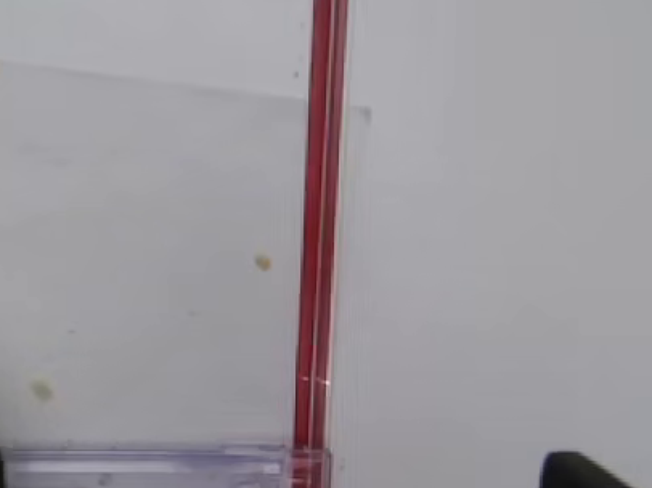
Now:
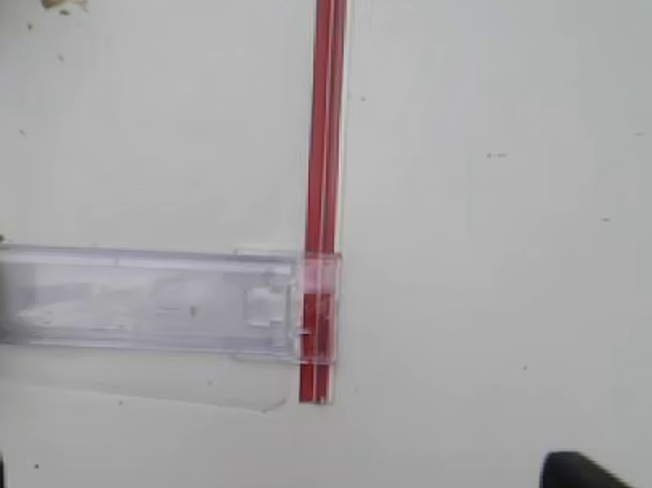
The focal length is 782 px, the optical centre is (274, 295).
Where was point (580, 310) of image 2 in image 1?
out of view
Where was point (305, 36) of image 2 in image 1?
out of view
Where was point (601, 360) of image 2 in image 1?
out of view
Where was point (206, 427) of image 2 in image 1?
out of view
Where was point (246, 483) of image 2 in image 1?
out of view
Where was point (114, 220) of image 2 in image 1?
out of view
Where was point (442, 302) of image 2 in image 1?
out of view
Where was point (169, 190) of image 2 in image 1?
out of view
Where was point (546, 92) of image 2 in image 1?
out of view
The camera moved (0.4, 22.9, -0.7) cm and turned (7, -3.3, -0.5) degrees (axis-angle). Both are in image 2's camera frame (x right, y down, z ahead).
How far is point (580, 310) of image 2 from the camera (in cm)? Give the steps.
Match in image 1: out of view, so can't triangulate
Estimated depth: about 27.6 cm
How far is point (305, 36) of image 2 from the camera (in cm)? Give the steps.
Match in image 1: out of view, so can't triangulate
Estimated depth: about 26.5 cm
